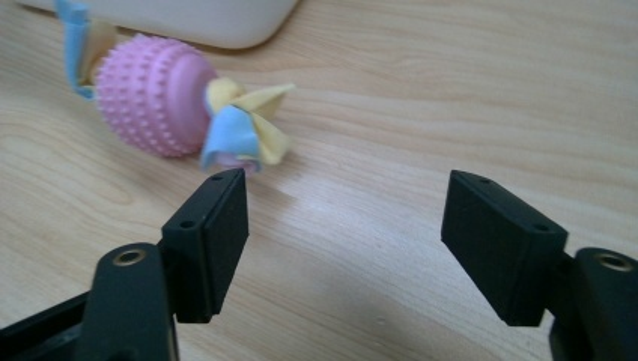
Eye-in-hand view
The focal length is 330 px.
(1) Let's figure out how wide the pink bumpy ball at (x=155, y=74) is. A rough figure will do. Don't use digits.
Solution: Four centimetres.
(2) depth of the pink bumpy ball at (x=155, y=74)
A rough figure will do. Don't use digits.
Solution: Fourteen centimetres.
